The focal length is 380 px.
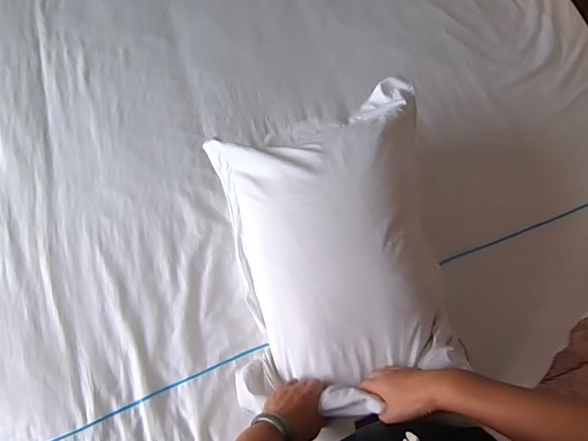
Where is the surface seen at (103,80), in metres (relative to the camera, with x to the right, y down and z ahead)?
(-0.524, -0.384, 1.051)

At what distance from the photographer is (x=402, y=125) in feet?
2.525

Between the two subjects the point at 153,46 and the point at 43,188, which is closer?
the point at 43,188

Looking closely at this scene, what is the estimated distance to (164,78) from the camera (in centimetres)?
105.2

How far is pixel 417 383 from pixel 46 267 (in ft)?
2.602

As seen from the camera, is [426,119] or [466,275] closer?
[466,275]

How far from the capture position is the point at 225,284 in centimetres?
82.5

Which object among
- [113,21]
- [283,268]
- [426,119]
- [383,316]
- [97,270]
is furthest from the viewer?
[113,21]

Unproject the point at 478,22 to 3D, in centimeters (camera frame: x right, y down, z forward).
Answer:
(57.1, -61.4, 118.3)

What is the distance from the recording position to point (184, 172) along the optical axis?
926mm

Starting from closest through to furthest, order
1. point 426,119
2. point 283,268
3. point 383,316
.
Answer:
point 383,316
point 283,268
point 426,119

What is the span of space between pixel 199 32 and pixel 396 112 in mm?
689

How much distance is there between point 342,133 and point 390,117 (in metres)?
0.101

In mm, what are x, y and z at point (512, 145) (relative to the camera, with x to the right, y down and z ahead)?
(571, -197, 999)

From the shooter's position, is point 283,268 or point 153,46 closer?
point 283,268

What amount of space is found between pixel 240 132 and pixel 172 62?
314mm

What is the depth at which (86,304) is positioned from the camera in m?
0.806

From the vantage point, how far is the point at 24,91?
3.418 ft

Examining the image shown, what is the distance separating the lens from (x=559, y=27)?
3.838ft

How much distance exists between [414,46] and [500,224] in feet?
1.853

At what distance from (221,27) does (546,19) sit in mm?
1000

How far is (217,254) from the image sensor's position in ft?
2.786

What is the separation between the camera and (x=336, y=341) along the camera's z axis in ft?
1.952
